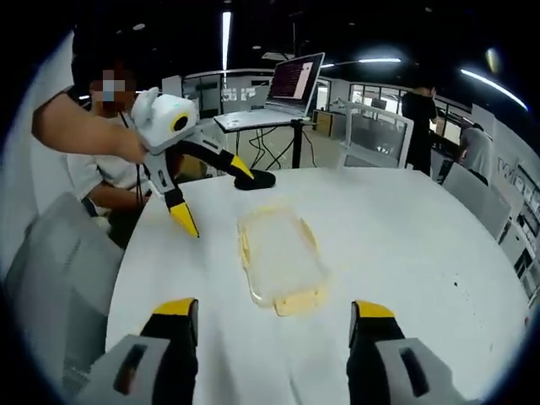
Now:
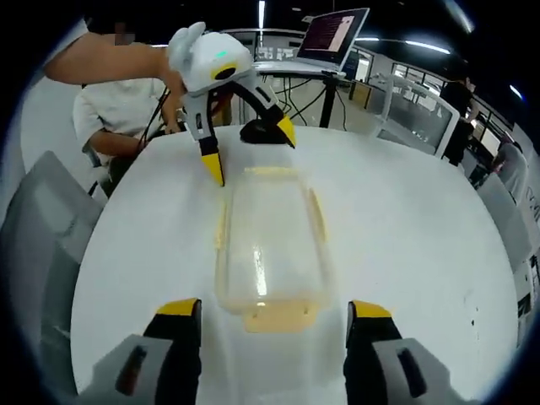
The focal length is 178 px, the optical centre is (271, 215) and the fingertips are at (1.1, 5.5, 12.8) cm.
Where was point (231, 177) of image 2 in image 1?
[233, 220]
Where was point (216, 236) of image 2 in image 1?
[242, 259]
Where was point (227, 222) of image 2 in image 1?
[247, 248]
